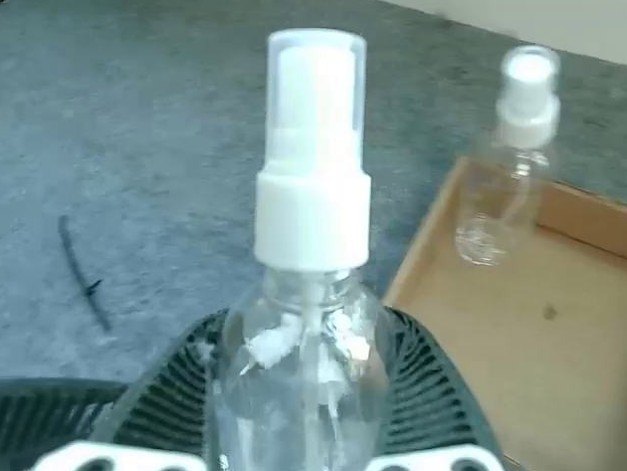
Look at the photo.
is the point at [121, 106] more distant from the lens than the point at [538, 99]
Yep.

is the point at [501, 180] more distant from the lens than the point at [10, 230]
Nope.

is the point at [148, 311] more distant from the lens than the point at [373, 22]
Nope.

The point at [223, 386] — depth? A rough figure will do.
96 mm.

